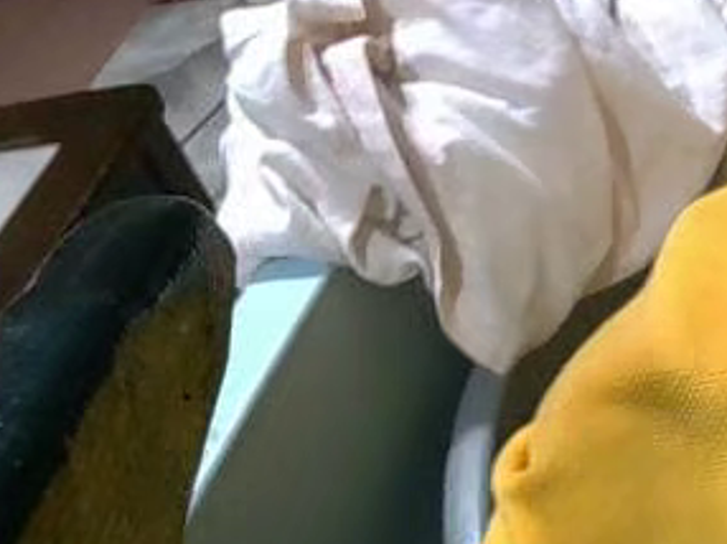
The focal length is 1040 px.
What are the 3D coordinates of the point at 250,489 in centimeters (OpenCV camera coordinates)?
(-2.9, 5.8, 28.9)

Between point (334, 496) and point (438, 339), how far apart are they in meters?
0.066

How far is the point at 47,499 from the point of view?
65mm

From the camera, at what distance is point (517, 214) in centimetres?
30.2

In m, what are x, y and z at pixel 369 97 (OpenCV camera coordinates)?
(0.003, -0.051, 0.301)

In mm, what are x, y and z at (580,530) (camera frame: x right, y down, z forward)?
(35, 41, 164)

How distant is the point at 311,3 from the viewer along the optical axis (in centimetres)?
31.1

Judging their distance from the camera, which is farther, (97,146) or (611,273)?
(97,146)

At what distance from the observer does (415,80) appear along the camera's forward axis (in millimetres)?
313

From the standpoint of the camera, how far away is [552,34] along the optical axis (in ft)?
1.021

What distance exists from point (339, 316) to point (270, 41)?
0.084m

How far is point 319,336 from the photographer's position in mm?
311

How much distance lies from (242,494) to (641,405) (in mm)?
149

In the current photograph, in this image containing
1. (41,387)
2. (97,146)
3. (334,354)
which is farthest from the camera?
(97,146)

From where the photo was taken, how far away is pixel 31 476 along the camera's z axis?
6.5 cm

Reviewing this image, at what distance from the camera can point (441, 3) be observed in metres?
0.312

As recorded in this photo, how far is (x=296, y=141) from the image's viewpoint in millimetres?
306

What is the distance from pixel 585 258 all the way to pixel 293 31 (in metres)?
0.113

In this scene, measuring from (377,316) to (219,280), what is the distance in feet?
0.753

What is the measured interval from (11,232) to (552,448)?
29.44 inches

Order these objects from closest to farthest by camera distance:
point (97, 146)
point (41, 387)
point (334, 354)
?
point (41, 387) < point (334, 354) < point (97, 146)

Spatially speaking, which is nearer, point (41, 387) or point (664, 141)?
point (41, 387)
